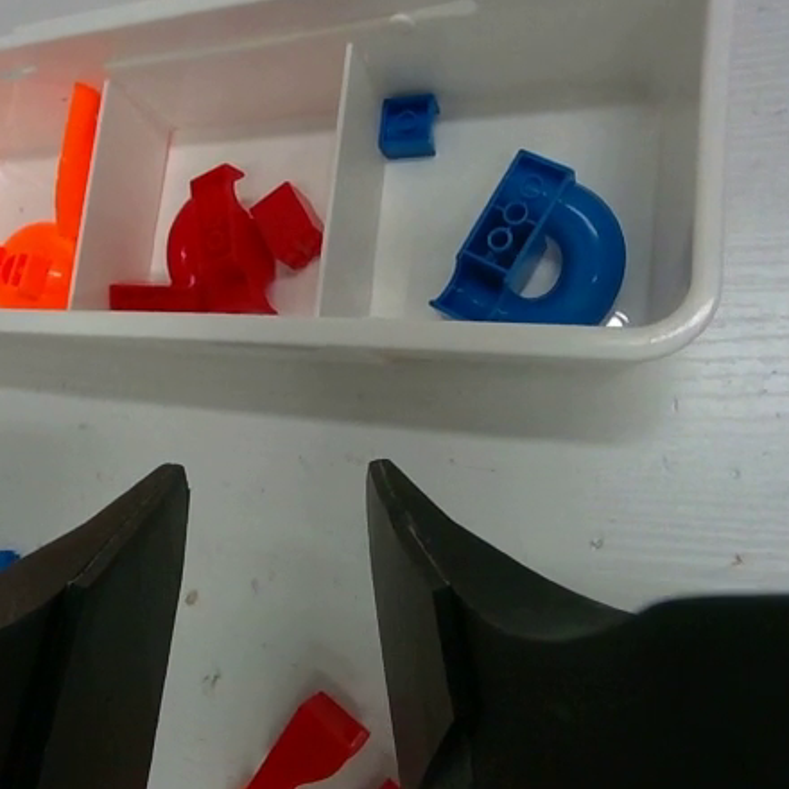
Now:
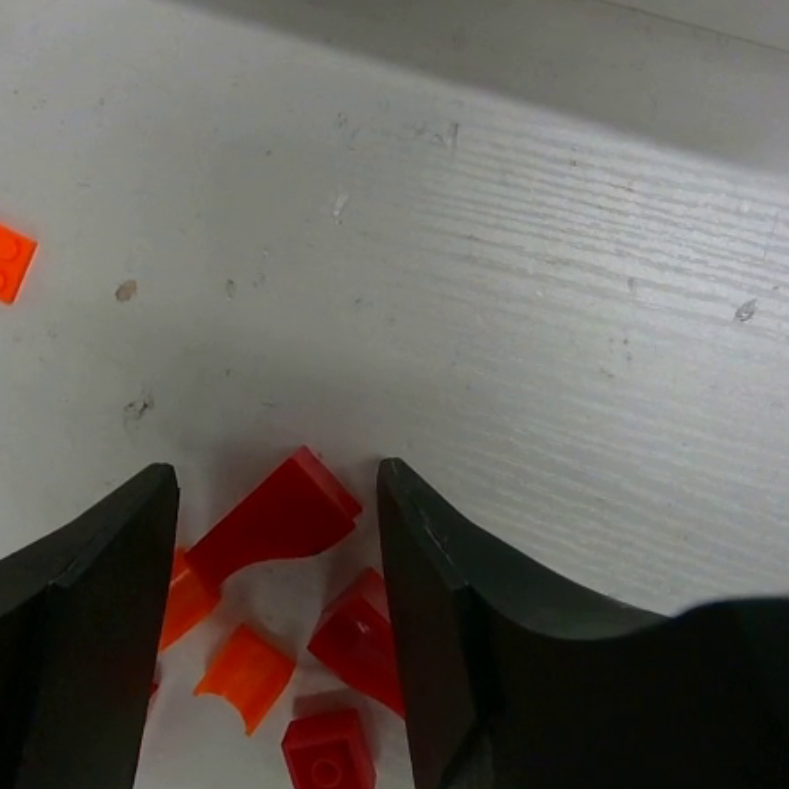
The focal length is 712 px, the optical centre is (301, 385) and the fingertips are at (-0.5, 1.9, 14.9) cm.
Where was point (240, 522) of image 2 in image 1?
[280, 756]
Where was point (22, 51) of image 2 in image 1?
[113, 454]
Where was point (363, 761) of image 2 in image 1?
out of view
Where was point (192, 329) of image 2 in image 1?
[236, 617]
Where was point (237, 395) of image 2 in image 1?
[273, 660]
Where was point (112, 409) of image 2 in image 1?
[194, 682]
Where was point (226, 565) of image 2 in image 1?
out of view
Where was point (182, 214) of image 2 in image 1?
[217, 540]
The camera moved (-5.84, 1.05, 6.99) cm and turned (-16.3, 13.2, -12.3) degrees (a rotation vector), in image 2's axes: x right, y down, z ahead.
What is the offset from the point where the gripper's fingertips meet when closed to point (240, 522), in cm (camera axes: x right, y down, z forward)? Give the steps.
In image 1: (280, 756)
Lens distortion: small
Without the rotation = (280, 756) rotated by (16.3, -13.2, 12.3) degrees = (67, 508)
Parallax in x = 67 - 240 = -173 px
Pixels from centre = 67 - 301 = -234 px
Depth = (focal length * move right - pixels from centre * move ahead) / parallax = (712 * (-5.84) - (-234) * 6.99) / (-173) = (-4158.08 - (-1635.66)) / (-173) = -2522.42 / (-173) = 14.6 cm
Right of the camera = (x - centre x) * depth / focal length = (240 - 301) * 14.6 / 712 = -1.3 cm
Down from the camera = (y - centre y) * depth / focal length = (522 - 385) * 14.6 / 712 = 2.8 cm
Offset = (right, down, depth) - fingertips = (-1.3, 2.8, 14.6) - (-0.5, 1.9, 14.9) = (-0.8, 0.9, -0.3) cm
If I closed now, would that point be between the fingertips? yes
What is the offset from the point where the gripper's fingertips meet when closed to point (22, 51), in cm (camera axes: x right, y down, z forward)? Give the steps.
In image 1: (113, 454)
Lens distortion: small
Without the rotation = (113, 454) rotated by (16.3, -13.2, 12.3) degrees = (-73, 181)
Parallax in y = 181 - 51 = 130 px
Pixels from centre = 181 - 385 = -204 px
Depth = (focal length * move down - pixels from centre * move ahead) / parallax = (712 * 1.05 - (-204) * 6.99) / 130 = (747.6 - (-1425.96)) / 130 = 2173.56 / 130 = 16.7 cm
Right of the camera ~ -6.7 cm
Down from the camera ~ -8.0 cm
Offset = (right, down, depth) - fingertips = (-6.7, -8.0, 16.7) - (-0.5, 1.9, 14.9) = (-6.2, -9.9, 1.8) cm
If I closed now, would that point be between the fingertips? no
